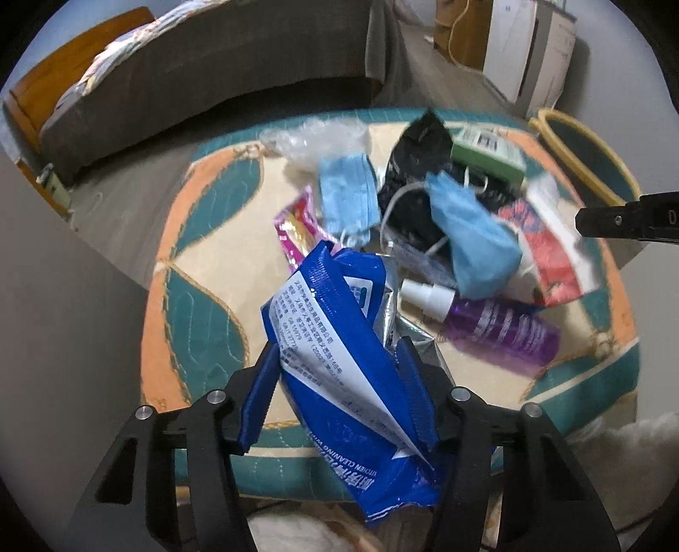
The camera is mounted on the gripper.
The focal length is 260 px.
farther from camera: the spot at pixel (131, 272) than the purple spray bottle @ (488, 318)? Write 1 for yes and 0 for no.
1
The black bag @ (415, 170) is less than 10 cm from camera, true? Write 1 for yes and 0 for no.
0
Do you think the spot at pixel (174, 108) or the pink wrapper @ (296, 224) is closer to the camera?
the pink wrapper @ (296, 224)
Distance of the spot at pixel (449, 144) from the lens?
21.1 cm
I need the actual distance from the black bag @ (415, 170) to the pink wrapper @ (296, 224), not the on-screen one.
10.5 cm
